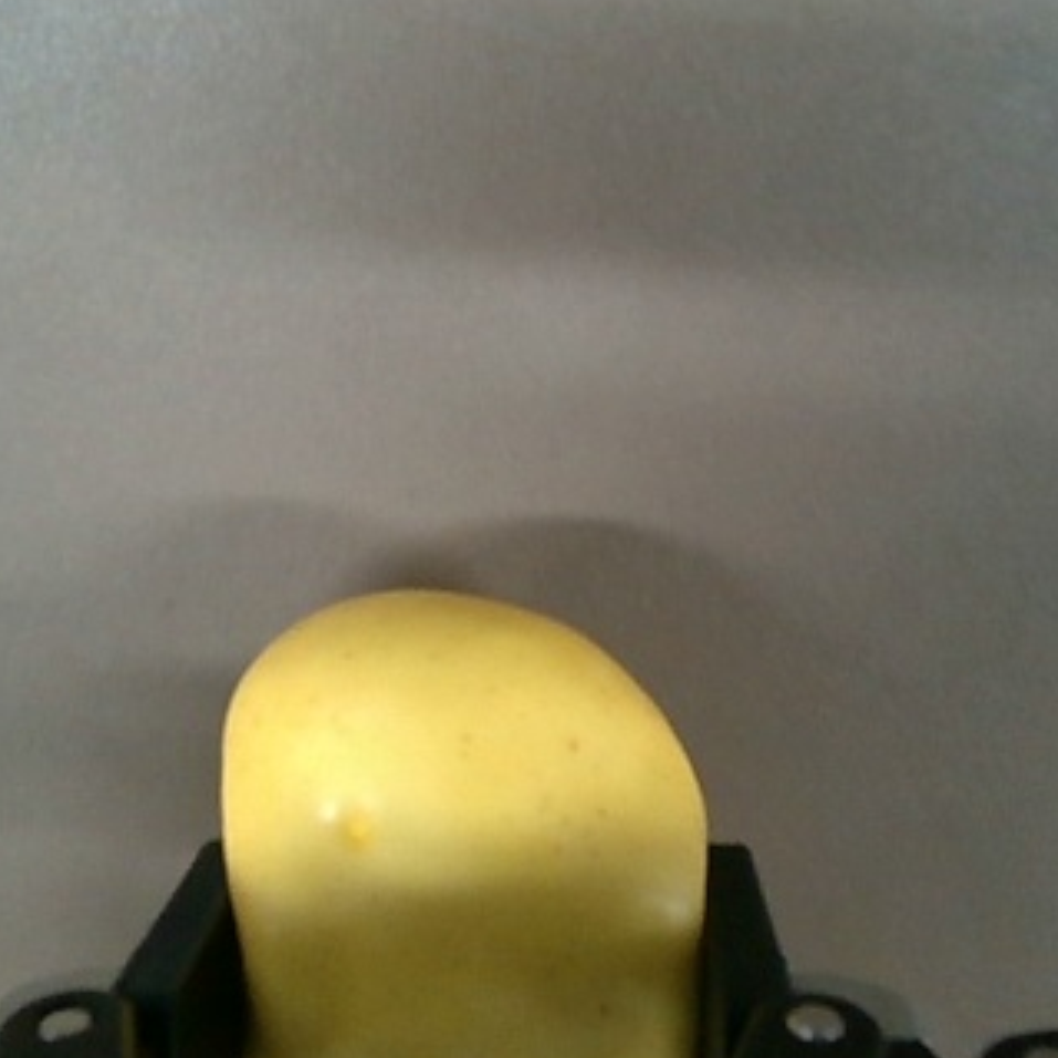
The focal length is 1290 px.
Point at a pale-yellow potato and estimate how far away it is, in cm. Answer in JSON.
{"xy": [462, 810], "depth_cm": 13.1}
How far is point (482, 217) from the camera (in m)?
0.153
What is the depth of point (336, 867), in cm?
13.1
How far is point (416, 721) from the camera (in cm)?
13.5
